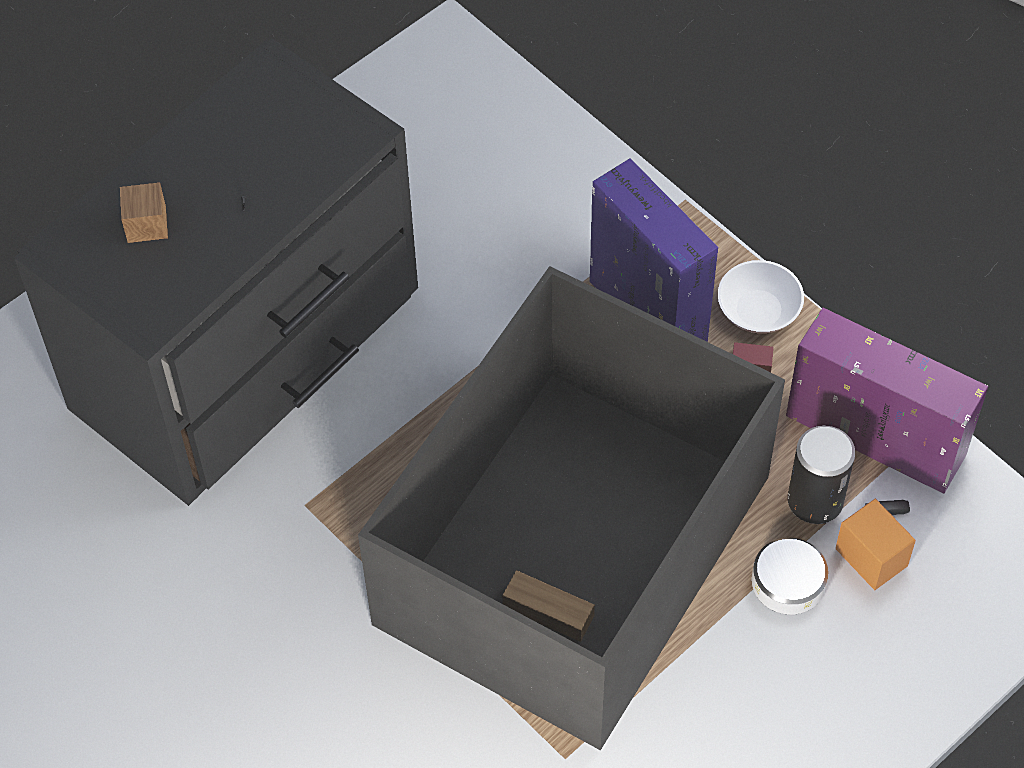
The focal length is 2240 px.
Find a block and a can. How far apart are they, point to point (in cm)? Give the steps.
Block: pixel (548, 605), depth ≈ 252.6 cm
Can: pixel (789, 576), depth ≈ 253.9 cm
Gap in the image plane ≈ 27.5 cm
Depth gap = 253.9 − 252.6 = 1.3 cm
Distance = √(gap in the image plane² + depth gap²) = √(27.5² + 1.3²) = 27.5 cm
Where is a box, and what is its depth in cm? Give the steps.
Position in the image: (885, 399)
Edges: (796, 357), (970, 442)
Size in pixels = √((970 − 796)² + (442 − 357)²) = 194 px
Physical size ≈ 22.0 cm
Distance = focal length × physical size / size in pixels = 2240 × 22.0 / 194 = 254.0 cm
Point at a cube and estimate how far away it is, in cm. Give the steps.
Position in the image: (143, 212)
Edges: (140, 185), (146, 240)
Size in pixels = √((146 − 140)² + (240 − 185)²) = 55 px
Physical size ≈ 6.0 cm
Distance = focal length × physical size / size in pixels = 2240 × 6.0 / 55 = 244.4 cm
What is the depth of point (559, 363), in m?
2.690
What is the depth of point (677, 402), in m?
2.609
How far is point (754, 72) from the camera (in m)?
4.116
